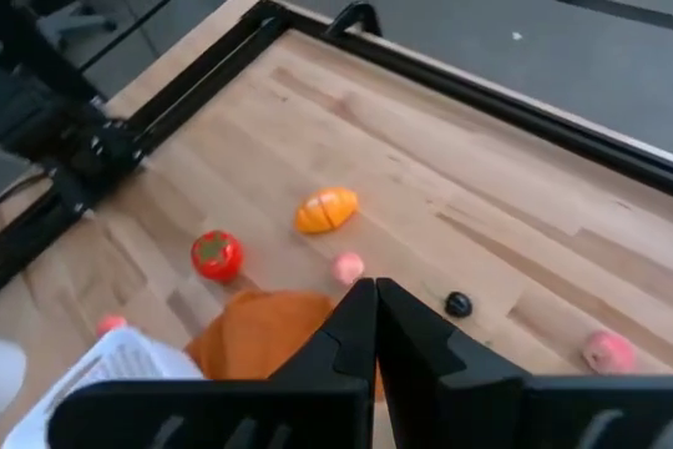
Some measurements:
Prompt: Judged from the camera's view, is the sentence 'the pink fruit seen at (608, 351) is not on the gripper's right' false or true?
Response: false

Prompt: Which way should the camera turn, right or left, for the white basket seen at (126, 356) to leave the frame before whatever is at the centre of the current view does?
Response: right

